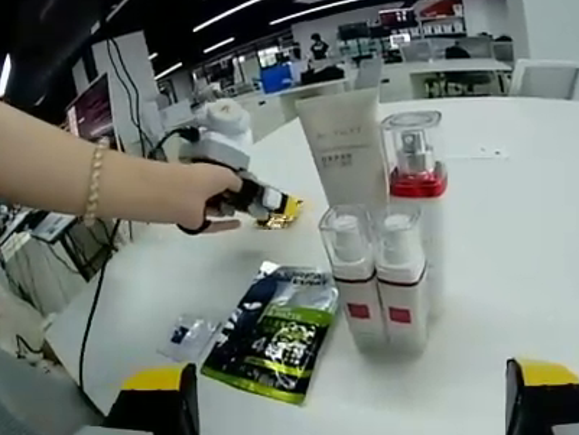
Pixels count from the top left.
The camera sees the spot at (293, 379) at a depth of 8.9 inches.
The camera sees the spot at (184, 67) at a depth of 209.3 inches.
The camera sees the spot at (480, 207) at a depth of 13.5 inches.
